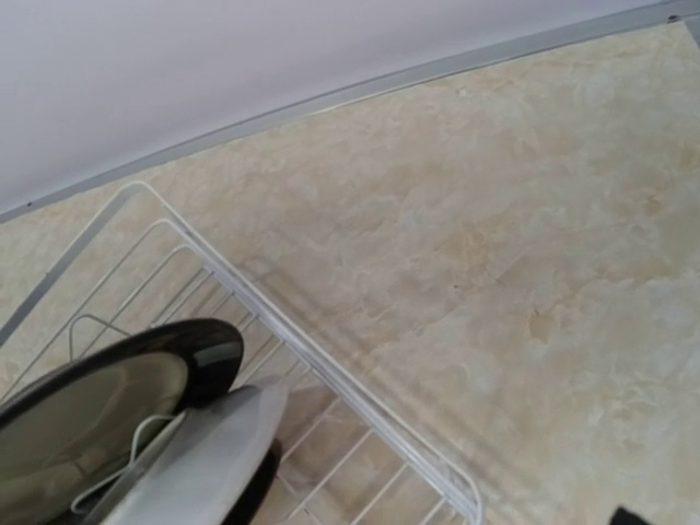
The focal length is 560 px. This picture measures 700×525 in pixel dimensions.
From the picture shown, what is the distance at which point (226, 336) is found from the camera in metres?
0.296

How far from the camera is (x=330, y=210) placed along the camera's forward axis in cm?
43.8

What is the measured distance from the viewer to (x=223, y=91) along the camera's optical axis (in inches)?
20.50

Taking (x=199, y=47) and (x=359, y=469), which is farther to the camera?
(x=199, y=47)

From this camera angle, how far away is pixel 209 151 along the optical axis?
20.81 inches

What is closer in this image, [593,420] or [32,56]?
[593,420]

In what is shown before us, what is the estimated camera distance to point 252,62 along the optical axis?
0.493 m

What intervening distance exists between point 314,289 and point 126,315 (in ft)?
0.592

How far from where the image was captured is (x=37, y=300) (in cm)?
52.5

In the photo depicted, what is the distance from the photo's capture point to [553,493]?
287 millimetres

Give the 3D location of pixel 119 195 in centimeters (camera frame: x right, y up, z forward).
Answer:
(-23.2, 7.0, 55.0)

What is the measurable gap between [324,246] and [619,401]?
0.234 meters

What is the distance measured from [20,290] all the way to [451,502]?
48.5 cm

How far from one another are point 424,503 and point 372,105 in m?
0.325

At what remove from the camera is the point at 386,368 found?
36.0 centimetres

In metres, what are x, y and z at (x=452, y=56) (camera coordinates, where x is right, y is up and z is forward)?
(0.098, 0.189, 0.488)

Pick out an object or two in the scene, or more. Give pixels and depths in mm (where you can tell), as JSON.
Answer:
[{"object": "white plate", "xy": [208, 448]}, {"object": "black plate", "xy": [208, 352], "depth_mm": 287}]

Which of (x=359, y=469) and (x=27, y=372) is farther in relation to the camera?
(x=27, y=372)
